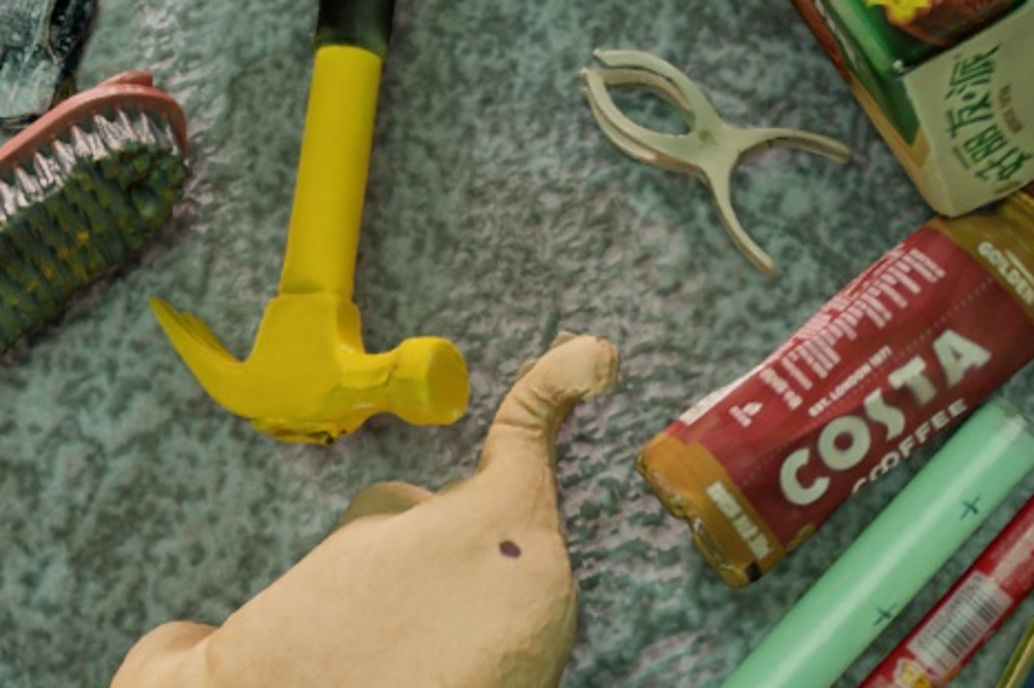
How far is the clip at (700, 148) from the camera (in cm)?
74.1
